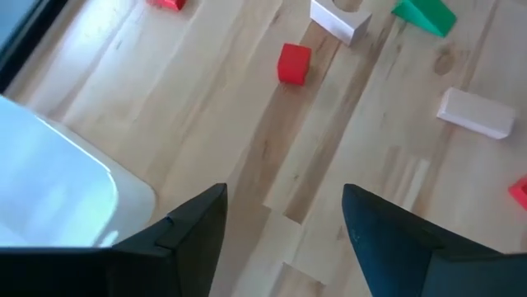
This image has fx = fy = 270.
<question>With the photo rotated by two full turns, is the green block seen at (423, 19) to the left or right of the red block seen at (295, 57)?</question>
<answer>right</answer>
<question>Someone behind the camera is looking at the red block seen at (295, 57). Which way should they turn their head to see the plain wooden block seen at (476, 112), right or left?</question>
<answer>right</answer>
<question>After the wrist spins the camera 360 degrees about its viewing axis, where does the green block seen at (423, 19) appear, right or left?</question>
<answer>right</answer>
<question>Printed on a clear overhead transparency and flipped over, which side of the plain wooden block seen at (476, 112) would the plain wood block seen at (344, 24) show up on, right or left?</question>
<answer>right</answer>
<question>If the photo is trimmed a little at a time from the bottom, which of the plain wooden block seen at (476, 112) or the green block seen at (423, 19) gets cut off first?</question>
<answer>the plain wooden block</answer>
